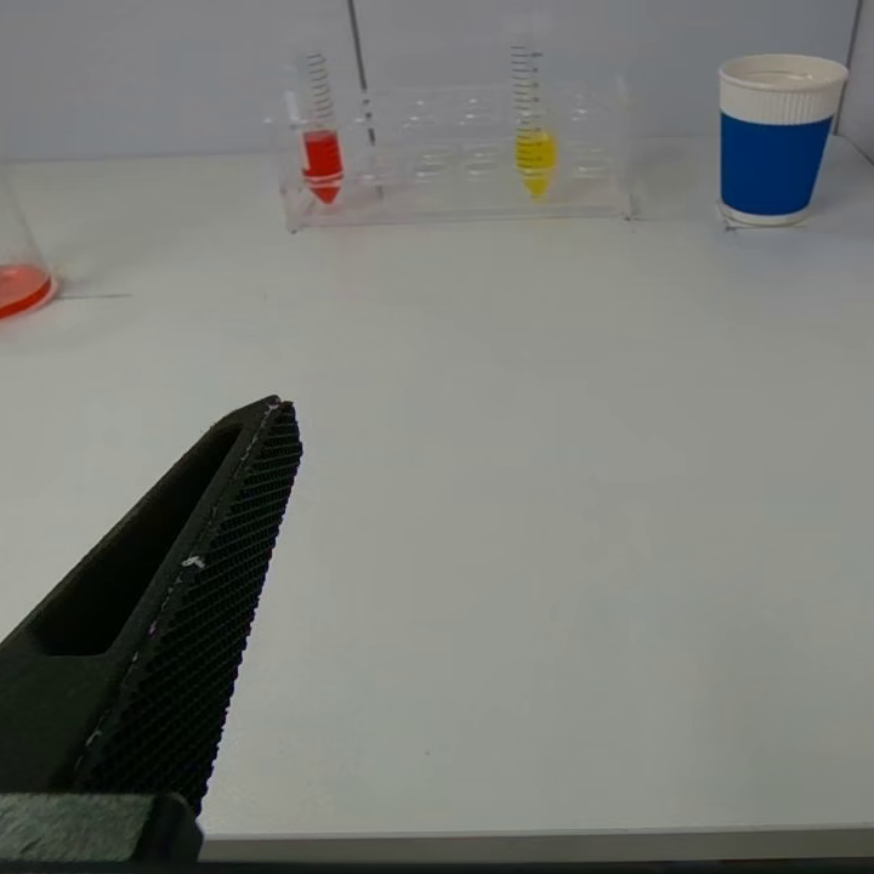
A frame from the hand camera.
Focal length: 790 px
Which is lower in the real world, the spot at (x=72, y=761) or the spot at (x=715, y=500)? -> The spot at (x=715, y=500)
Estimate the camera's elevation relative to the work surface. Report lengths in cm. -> Roughly 22 cm
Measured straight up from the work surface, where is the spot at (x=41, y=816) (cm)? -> Roughly 16 cm
